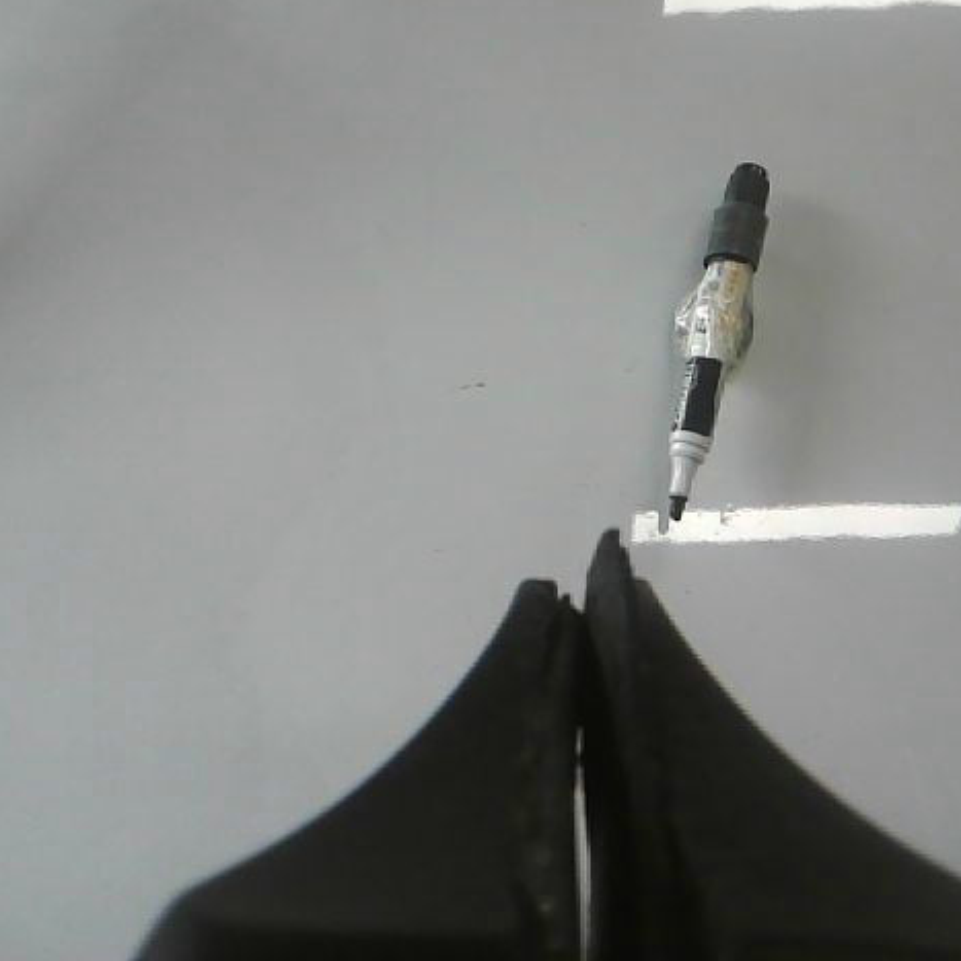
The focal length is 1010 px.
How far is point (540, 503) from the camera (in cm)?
37.3
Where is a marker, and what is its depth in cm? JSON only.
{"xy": [713, 322], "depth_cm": 36.1}
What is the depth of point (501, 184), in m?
0.397
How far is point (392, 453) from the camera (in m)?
0.375
